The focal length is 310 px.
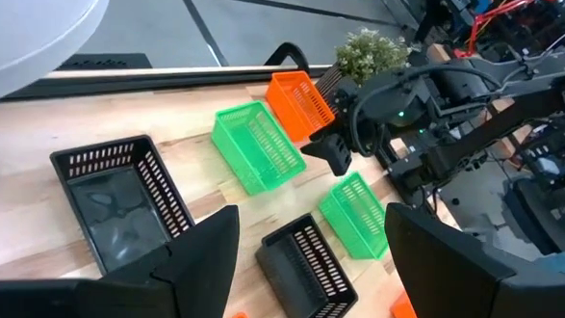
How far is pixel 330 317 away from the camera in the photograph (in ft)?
1.484

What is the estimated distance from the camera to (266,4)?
8.673ft

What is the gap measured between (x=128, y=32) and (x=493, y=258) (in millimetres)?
1907

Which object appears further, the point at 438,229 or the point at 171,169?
the point at 171,169

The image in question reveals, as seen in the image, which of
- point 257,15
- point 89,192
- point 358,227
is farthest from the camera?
point 257,15

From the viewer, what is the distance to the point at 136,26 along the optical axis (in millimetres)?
1679

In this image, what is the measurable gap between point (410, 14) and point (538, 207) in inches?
117.98

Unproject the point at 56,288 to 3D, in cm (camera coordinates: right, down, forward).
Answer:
(-2.6, 1.5, 3.5)

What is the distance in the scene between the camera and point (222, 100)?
59.9 cm

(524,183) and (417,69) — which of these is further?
(524,183)

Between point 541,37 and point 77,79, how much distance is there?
161.21 inches

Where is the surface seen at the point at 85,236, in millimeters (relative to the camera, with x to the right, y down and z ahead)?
(-208, 82, 324)

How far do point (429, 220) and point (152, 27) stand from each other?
1.979 metres

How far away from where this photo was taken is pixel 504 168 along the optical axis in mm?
2816

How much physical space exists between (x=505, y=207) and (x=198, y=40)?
2746mm

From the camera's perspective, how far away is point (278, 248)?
0.502 m

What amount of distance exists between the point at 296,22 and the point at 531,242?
2.713 metres

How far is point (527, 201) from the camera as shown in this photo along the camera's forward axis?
8.077 feet

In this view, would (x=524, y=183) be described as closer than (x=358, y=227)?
No

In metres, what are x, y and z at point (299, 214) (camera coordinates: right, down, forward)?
(0.032, 0.102, 0.575)

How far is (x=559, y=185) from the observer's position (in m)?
1.919

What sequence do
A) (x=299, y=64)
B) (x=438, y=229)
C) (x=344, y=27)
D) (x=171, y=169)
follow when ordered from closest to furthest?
1. (x=438, y=229)
2. (x=171, y=169)
3. (x=299, y=64)
4. (x=344, y=27)

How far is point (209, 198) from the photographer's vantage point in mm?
479
